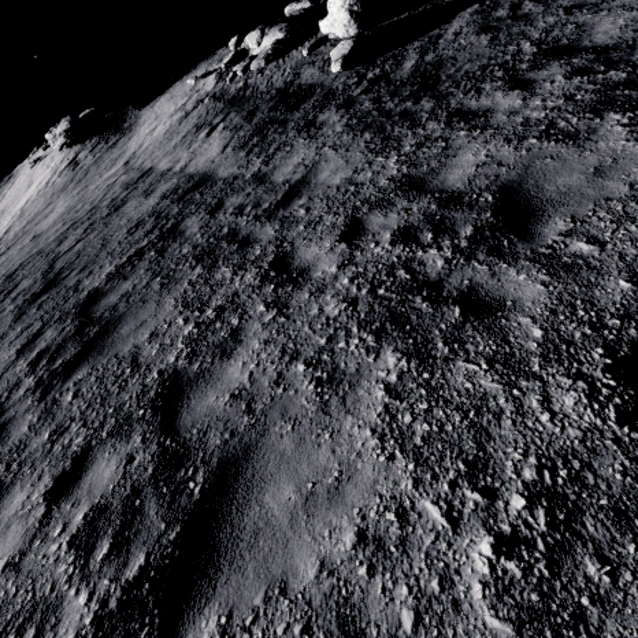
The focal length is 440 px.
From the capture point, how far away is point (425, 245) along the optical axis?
4.67m

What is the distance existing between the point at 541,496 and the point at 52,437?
4.89 metres

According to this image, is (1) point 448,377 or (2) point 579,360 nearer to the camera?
(2) point 579,360

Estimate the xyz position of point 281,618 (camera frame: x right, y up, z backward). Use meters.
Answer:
(-0.21, -1.65, -2.56)

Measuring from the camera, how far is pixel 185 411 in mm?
4300

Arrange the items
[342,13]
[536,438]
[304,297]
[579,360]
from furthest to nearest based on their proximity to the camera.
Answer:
[342,13], [304,297], [579,360], [536,438]

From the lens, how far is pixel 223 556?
299 centimetres

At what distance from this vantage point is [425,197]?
17.9ft

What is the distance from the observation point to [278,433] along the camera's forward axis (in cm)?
358

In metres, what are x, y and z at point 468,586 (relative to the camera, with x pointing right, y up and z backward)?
(0.74, -1.32, -2.30)

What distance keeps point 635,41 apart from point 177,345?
7823mm

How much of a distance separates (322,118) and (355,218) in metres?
5.36

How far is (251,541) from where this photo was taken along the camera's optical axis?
2.99 m

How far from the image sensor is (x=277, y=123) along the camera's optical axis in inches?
443

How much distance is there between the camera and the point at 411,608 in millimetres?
2335

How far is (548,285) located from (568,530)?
190 centimetres

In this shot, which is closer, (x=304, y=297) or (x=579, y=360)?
(x=579, y=360)

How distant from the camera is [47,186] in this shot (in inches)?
818

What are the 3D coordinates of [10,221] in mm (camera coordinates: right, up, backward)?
(-14930, 4780, -20574)

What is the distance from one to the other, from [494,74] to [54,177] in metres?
21.8

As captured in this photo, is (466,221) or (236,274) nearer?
(466,221)

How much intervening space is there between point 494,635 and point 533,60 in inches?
336

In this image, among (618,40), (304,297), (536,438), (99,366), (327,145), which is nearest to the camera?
(536,438)
